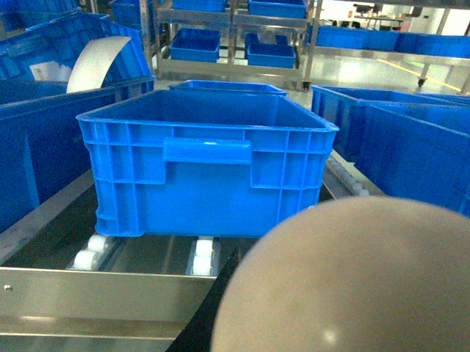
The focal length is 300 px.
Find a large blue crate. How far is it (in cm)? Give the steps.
Location: (194, 163)
Opposite edges: (91, 162), (323, 164)
Apparent size = √((323 - 91)² + (164 - 162)²) = 232 px
Actual size ≈ 28.8 cm
Depth = focal length · actual size / apparent size = 300 · 28.8 / 232 = 37.2 cm
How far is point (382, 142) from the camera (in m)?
0.664
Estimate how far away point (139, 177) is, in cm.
37.2
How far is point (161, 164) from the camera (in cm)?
36.3
